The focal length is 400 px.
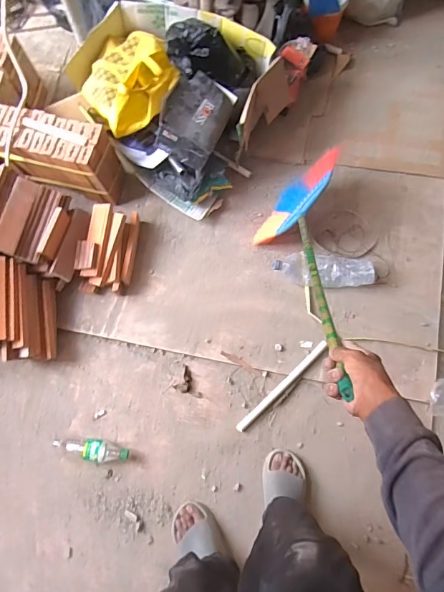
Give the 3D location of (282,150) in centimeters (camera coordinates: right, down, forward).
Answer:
(20.3, -48.9, 134.5)

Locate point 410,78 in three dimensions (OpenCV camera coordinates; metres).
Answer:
(0.660, -0.760, 1.402)

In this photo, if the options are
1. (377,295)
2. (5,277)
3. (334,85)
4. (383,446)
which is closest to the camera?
(383,446)

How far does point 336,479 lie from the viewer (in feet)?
3.654

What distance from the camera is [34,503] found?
3.638 ft

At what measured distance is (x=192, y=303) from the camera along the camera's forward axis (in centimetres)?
123.2

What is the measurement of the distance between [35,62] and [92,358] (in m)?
1.142

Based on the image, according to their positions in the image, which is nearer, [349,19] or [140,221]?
[140,221]

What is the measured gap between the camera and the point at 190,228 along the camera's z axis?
1.319m

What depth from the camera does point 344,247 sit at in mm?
1272

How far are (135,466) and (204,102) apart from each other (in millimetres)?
1056

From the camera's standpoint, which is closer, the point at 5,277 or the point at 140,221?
the point at 5,277

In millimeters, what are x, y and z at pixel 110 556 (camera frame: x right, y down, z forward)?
(-297, 695, 1070)

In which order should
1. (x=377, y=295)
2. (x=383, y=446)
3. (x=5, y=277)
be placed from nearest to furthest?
(x=383, y=446) → (x=5, y=277) → (x=377, y=295)

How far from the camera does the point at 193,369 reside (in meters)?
1.197

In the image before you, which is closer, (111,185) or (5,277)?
(5,277)

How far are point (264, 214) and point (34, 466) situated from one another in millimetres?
1022

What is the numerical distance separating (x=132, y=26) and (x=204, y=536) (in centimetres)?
149.3

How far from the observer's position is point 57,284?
3.923ft

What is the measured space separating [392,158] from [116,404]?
1.185m

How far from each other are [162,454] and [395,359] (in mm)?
744

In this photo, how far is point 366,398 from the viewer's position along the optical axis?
508 mm

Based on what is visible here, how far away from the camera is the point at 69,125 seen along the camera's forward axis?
1151 millimetres
